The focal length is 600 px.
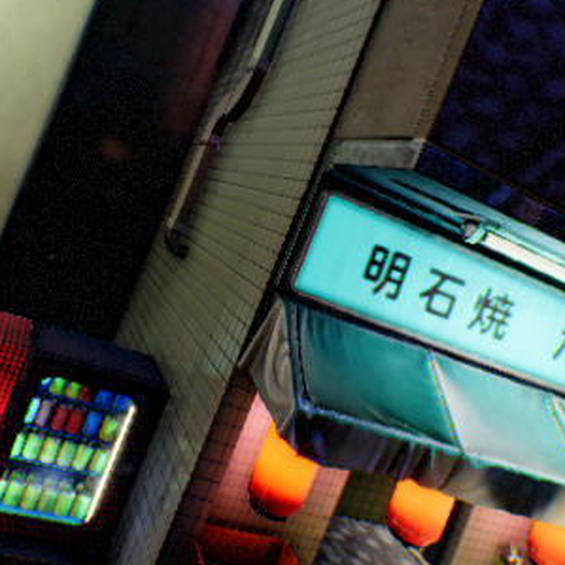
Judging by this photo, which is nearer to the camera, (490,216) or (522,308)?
(490,216)

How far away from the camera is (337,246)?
13.9 ft

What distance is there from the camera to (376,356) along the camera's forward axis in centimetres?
442

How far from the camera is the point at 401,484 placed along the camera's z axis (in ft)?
17.3

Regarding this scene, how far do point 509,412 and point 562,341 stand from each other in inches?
32.0

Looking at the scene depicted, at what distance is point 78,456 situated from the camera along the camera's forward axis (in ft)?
16.5

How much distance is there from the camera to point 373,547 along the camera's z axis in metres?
9.02

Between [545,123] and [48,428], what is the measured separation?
4216 mm

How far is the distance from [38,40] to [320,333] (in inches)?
135

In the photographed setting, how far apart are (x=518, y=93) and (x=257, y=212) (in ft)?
7.40

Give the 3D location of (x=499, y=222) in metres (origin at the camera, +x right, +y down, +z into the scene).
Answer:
(1.34, -0.39, 3.75)

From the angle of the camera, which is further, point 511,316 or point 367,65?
point 511,316

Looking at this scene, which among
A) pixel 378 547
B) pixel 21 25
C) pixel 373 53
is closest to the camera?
pixel 373 53

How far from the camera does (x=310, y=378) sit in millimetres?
3881

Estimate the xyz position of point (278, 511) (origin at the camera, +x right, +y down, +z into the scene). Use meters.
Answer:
(-0.03, 1.66, 4.63)

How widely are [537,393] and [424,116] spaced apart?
2.94m

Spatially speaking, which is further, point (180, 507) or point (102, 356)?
point (102, 356)

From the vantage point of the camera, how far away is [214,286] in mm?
5261

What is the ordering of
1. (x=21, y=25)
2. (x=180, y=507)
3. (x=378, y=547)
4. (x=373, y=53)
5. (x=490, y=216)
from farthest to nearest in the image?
1. (x=378, y=547)
2. (x=21, y=25)
3. (x=180, y=507)
4. (x=373, y=53)
5. (x=490, y=216)

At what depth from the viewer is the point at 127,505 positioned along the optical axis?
538 cm

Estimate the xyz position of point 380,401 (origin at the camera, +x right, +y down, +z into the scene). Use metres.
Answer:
(0.66, 0.79, 4.23)

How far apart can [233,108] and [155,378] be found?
8.63 ft

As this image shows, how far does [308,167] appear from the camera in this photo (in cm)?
427
